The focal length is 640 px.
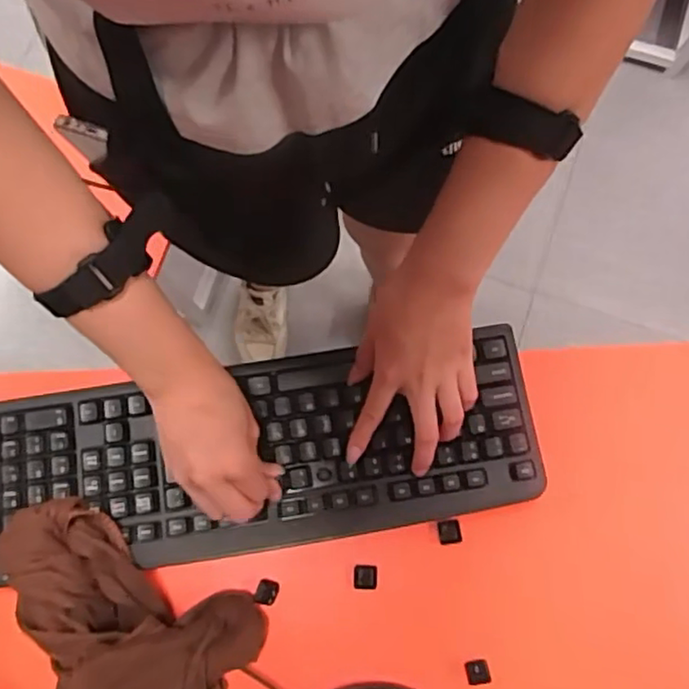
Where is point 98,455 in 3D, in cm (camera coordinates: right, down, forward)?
(-19.3, 8.6, 50.7)

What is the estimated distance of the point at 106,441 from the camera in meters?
0.511

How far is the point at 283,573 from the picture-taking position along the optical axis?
509 mm

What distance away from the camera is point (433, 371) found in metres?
0.452

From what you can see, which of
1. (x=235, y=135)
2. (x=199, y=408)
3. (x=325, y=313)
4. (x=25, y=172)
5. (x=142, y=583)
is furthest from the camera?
(x=325, y=313)

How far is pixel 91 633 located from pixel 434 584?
25.4 centimetres

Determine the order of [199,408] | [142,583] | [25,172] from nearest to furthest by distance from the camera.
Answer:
[25,172], [199,408], [142,583]

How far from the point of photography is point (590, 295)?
1.421 meters

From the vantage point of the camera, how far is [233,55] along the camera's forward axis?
33.9 centimetres

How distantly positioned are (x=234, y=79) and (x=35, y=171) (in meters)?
0.117

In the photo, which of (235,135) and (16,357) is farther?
(16,357)

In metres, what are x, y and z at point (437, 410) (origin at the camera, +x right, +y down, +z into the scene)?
(0.067, 0.047, 0.461)

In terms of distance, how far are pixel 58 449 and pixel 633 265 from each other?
127.2cm

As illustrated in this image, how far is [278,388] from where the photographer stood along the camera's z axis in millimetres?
511

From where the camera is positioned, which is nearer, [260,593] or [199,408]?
[199,408]

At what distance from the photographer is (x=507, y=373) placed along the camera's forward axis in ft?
1.695

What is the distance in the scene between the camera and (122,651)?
0.453 m

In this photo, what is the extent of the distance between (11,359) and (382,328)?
126.7 cm

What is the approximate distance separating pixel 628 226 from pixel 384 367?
46.92 inches

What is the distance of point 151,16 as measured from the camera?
289 mm

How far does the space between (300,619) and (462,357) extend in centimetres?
23.9

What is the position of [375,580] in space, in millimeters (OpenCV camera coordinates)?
(24, 185, 509)

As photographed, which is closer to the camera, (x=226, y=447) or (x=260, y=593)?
(x=226, y=447)
